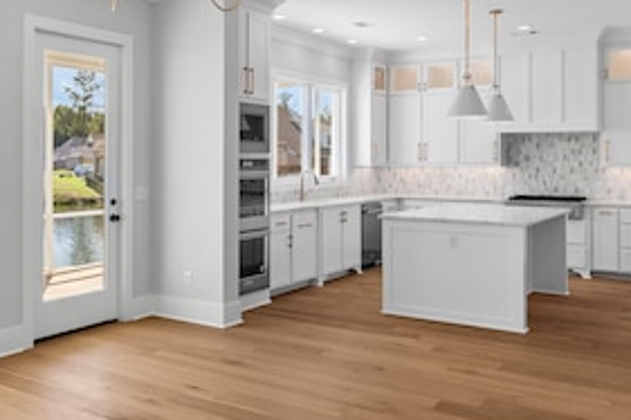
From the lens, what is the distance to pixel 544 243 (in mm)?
6949

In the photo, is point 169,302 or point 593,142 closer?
point 169,302

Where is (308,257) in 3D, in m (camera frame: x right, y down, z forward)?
(-0.08, 0.47, 7.07)

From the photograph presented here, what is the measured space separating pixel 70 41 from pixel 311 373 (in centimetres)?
289

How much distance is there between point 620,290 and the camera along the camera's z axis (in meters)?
7.10

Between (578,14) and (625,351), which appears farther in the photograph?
(578,14)

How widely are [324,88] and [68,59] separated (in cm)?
409

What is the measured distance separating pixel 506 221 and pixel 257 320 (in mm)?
2154

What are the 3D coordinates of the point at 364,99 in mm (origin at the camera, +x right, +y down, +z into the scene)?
(619, -1426, 8799)

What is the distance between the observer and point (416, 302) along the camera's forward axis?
19.3 ft

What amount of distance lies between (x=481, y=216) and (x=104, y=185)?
122 inches

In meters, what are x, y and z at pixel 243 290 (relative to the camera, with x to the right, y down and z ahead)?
(-0.62, 0.67, 5.83)

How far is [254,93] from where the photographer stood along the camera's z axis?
19.0ft

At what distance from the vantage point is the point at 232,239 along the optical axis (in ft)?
18.0

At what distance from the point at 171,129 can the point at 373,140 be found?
386 cm

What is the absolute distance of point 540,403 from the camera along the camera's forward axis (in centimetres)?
388

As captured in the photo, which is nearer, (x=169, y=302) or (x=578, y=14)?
(x=169, y=302)

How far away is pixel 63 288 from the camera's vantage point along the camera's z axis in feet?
16.5

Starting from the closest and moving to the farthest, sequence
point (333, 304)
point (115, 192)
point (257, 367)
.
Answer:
1. point (257, 367)
2. point (115, 192)
3. point (333, 304)

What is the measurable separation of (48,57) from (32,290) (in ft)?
5.41

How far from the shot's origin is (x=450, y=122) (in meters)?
8.76

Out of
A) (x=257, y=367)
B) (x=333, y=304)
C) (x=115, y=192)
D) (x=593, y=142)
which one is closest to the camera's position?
(x=257, y=367)

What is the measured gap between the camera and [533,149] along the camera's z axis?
8638mm
